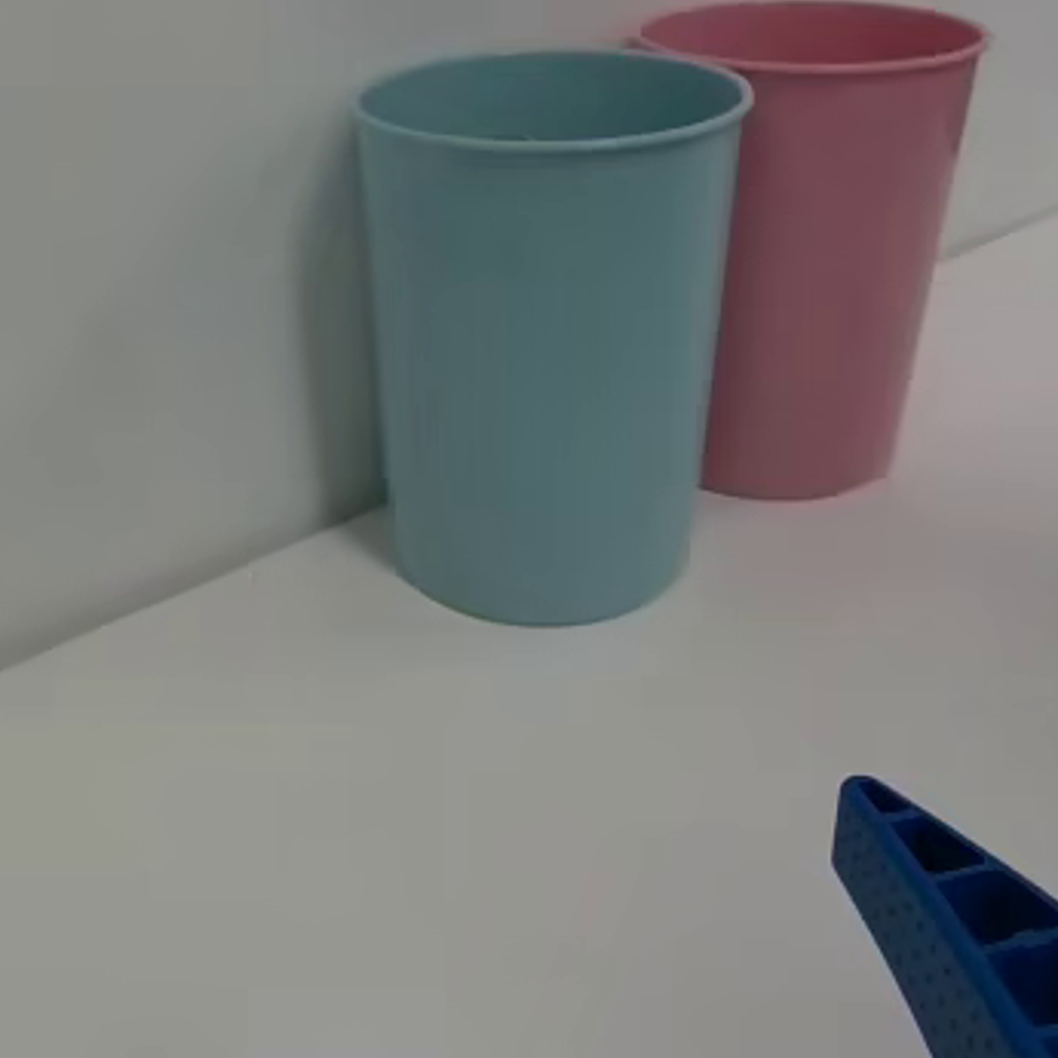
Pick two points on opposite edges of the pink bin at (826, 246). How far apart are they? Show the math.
Real size ≈ 26.6 cm
Edges: (809, 1), (809, 498)
Size in the image = 498 − 1 = 497 px
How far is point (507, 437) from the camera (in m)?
0.507
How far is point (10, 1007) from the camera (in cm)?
39.9
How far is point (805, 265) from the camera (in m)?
0.563
